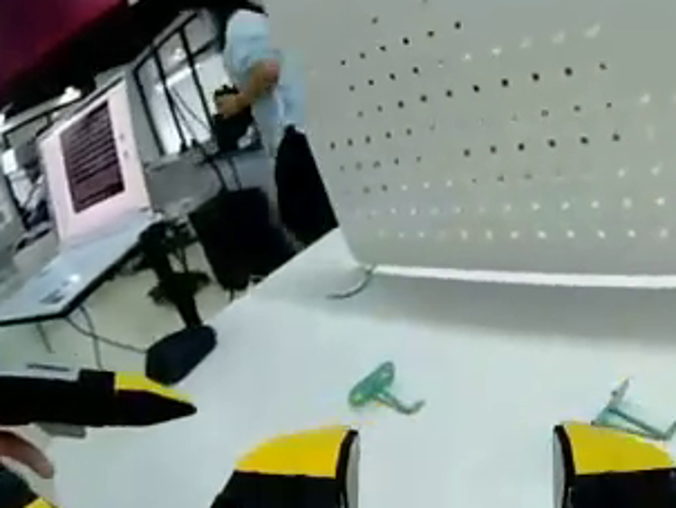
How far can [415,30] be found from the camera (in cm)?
34.6

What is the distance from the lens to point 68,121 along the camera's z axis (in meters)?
0.78

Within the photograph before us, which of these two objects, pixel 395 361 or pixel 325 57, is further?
pixel 325 57

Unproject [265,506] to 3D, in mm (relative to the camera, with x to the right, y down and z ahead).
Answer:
(-15, 43, 73)

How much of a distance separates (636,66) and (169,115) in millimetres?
6397

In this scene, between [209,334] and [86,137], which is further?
[86,137]

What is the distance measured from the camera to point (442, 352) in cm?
36.3

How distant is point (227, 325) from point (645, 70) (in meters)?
0.51

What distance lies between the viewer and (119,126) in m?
0.71

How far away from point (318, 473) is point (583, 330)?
0.29 metres

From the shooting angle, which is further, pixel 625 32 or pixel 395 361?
pixel 395 361

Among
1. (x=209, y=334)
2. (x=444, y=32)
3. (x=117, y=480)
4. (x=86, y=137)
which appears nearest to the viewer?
(x=444, y=32)

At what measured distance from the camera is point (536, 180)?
34.1 centimetres

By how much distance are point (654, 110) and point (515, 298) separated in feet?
0.65

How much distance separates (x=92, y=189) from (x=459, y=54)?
704 mm

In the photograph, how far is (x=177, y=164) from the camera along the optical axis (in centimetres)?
507.1

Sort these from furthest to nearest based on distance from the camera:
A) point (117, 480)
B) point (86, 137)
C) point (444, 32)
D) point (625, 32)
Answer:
point (86, 137) > point (117, 480) > point (444, 32) > point (625, 32)

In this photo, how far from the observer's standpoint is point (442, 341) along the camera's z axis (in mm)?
376

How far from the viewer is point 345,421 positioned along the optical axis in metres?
0.33

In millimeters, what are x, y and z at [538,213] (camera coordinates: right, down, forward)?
(160, -31, 356)

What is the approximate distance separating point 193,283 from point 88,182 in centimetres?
258.7

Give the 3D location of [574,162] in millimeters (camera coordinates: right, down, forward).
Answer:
(172, -67, 311)

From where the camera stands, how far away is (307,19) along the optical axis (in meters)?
0.42
